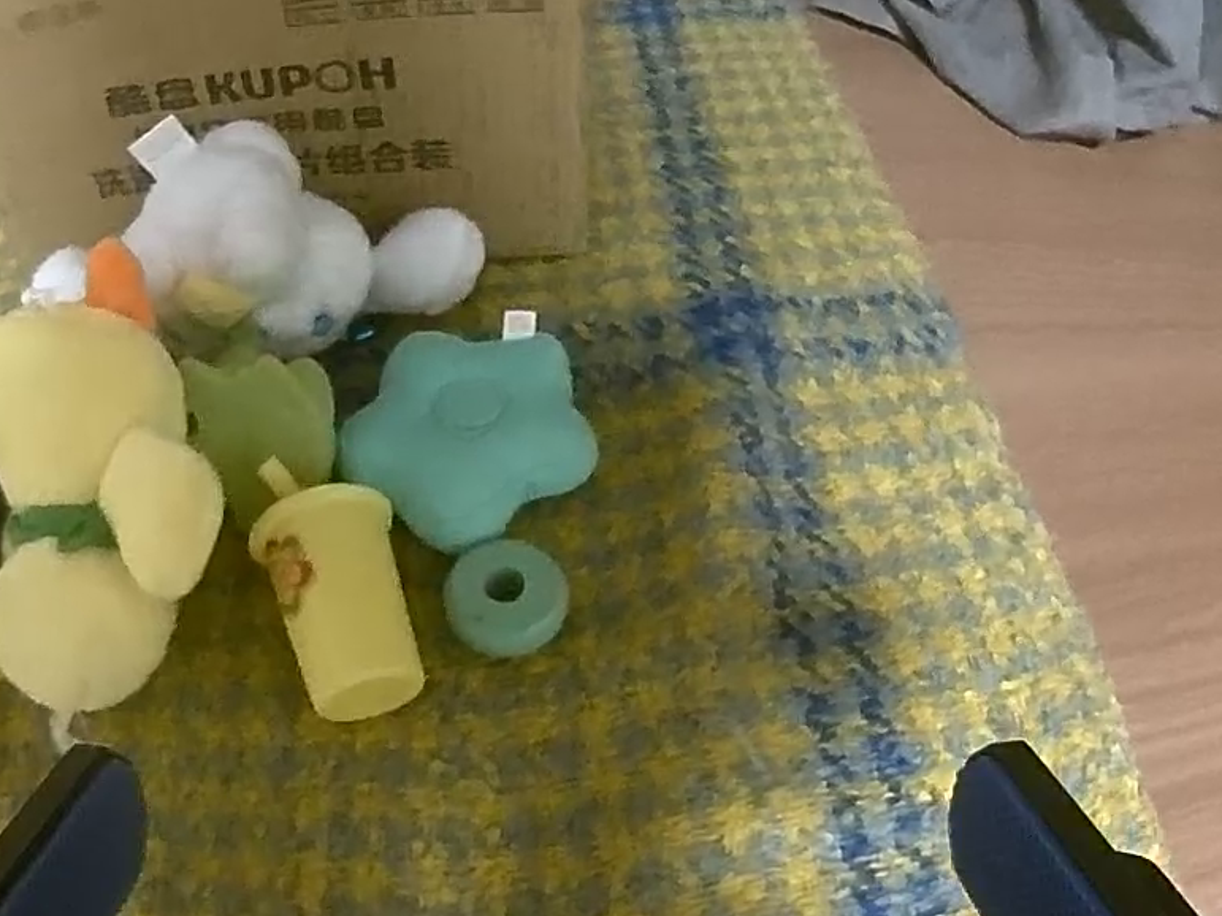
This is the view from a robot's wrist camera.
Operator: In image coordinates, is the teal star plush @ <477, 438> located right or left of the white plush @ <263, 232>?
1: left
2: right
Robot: 2
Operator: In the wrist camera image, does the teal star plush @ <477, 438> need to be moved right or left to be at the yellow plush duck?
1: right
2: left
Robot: 2
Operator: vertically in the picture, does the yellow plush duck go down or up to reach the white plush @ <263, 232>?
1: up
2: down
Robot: 1
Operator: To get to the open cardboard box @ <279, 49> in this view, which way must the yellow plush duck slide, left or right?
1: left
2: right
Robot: 2
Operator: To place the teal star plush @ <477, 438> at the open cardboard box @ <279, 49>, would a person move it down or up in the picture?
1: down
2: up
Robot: 2
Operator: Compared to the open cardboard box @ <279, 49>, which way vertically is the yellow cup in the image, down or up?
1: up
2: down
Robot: 2
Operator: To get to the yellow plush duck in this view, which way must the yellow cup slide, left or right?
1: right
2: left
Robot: 2
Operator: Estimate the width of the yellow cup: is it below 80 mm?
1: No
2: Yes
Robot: 2
